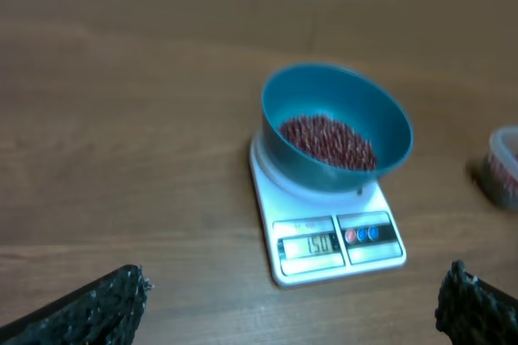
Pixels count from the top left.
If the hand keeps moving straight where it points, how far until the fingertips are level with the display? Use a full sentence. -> Looking down the gripper's axis, the fingertips are behind the display by 17.8 centimeters.
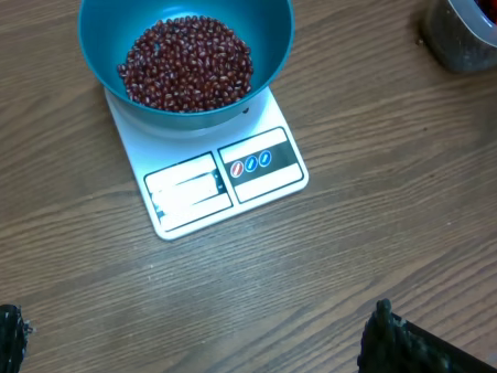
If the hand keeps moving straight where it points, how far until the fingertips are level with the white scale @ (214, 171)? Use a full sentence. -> Looking down the gripper's axis, the fingertips are behind the white scale by 23.7 centimeters.
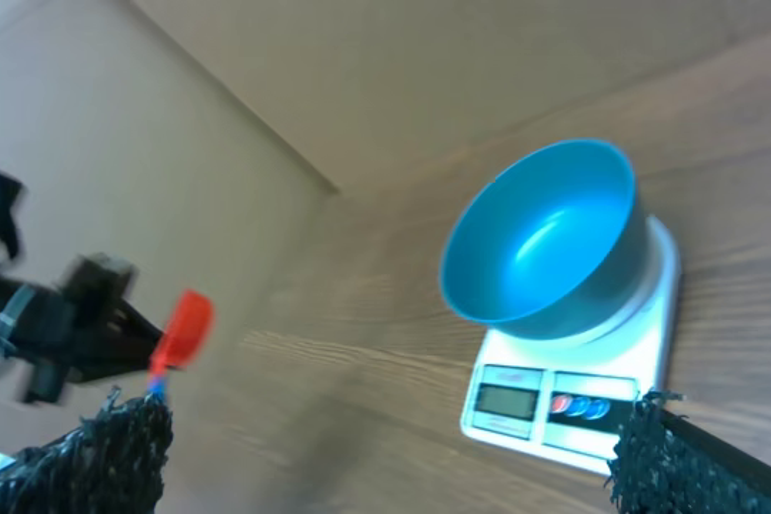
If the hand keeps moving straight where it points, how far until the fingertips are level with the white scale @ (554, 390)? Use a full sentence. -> Looking down the gripper's axis, the fingertips are behind the white scale by 20.3 centimeters.
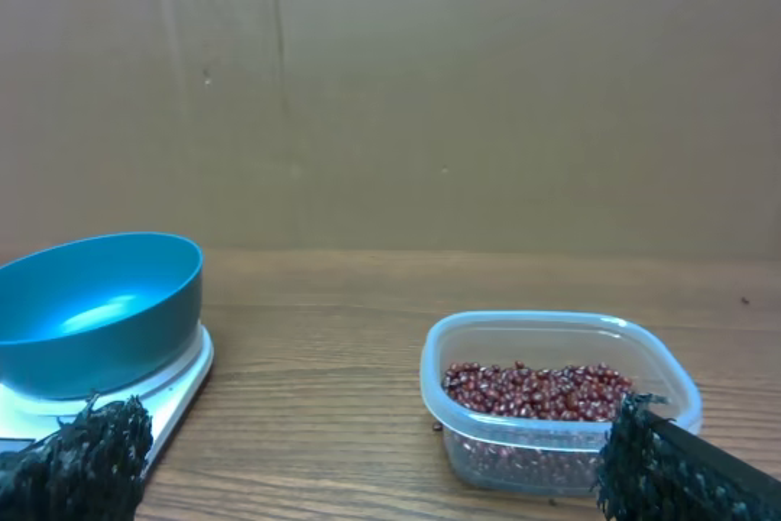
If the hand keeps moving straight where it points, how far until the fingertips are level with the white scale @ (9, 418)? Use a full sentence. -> Looking down the gripper's axis, the fingertips are behind the white scale by 17.8 centimeters.
